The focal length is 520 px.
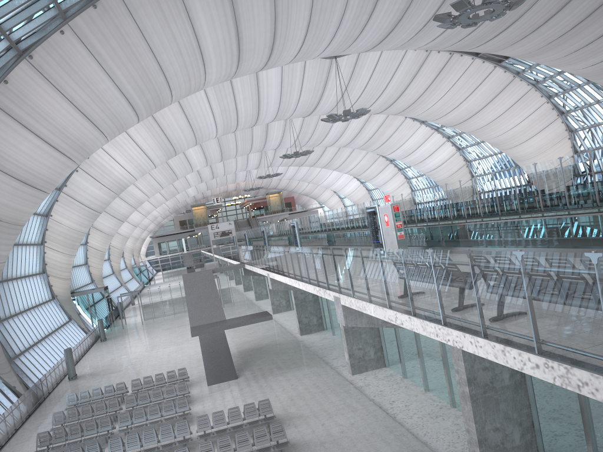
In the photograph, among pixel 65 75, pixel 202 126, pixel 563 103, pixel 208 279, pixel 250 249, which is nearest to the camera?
pixel 65 75

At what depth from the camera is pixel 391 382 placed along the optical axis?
20491 mm

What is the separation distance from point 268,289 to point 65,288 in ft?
56.3

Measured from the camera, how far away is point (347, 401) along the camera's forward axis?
1902 cm

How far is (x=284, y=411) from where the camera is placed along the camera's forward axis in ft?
63.1

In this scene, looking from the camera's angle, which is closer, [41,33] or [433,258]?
[433,258]

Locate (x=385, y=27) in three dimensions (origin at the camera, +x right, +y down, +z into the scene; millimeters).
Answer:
(4866, -11490, 30280)

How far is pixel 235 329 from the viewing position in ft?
124

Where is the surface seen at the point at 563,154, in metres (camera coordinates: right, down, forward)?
(26.02, -7.11, 51.91)

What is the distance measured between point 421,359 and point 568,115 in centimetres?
3918

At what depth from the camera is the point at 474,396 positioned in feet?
41.2

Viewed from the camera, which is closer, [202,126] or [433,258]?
[433,258]

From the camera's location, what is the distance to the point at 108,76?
2367cm

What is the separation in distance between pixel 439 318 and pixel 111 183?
39.9 metres

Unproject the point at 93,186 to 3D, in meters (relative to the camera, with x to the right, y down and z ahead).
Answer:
(-16.51, -3.11, 41.41)

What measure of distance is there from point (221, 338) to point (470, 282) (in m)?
23.5

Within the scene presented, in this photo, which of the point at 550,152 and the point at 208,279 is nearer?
the point at 208,279

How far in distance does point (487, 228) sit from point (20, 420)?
22104 millimetres

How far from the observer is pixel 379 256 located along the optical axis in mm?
8987

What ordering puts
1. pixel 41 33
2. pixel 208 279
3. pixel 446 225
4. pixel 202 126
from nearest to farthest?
1. pixel 446 225
2. pixel 41 33
3. pixel 208 279
4. pixel 202 126

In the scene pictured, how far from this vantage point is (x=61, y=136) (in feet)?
80.9

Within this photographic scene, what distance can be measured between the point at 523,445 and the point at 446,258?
866cm

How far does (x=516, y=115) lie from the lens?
5004cm
